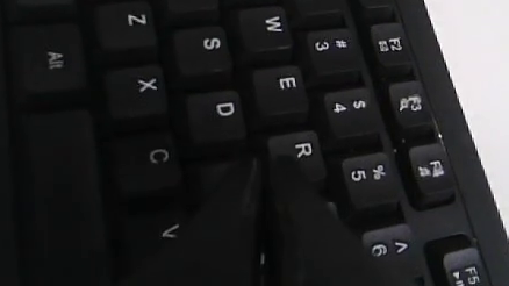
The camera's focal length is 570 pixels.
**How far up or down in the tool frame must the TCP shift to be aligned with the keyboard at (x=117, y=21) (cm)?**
3.1 cm up

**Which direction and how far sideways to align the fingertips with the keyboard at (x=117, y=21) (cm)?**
3.8 cm to the left

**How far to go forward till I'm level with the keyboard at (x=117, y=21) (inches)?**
Approximately 1.9 in

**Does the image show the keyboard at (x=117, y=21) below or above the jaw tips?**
Above

